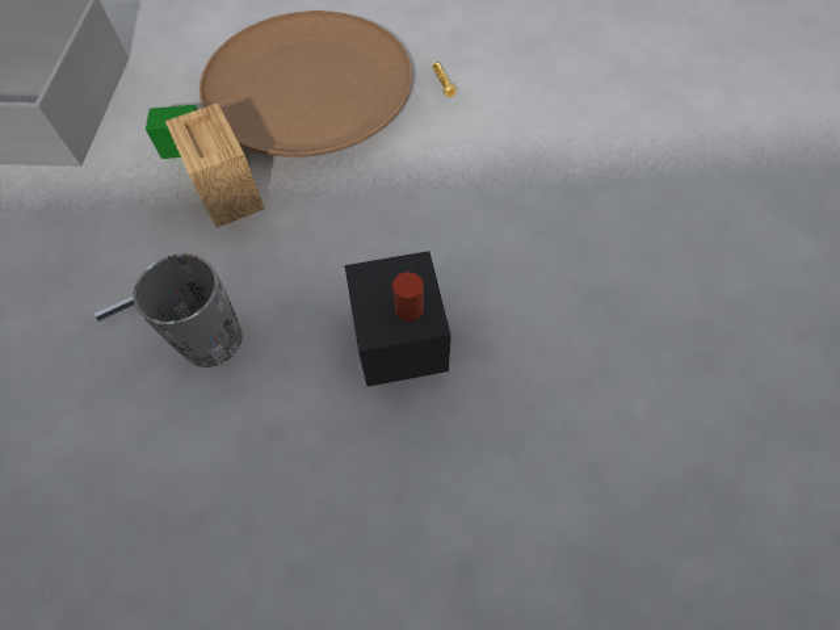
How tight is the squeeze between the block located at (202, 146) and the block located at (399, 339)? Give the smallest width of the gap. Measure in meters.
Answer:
Approx. 0.13m.
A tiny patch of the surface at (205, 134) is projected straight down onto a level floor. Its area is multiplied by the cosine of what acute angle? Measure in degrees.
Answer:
Approx. 0 degrees.
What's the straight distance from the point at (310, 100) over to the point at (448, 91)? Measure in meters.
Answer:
Approx. 0.13m.
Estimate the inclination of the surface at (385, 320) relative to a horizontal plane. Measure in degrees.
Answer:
Approx. 0 degrees.
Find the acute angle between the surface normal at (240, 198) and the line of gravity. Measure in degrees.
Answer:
Approx. 90 degrees.
